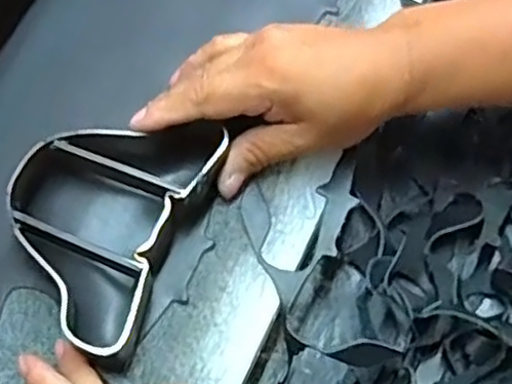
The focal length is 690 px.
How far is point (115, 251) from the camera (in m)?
0.357
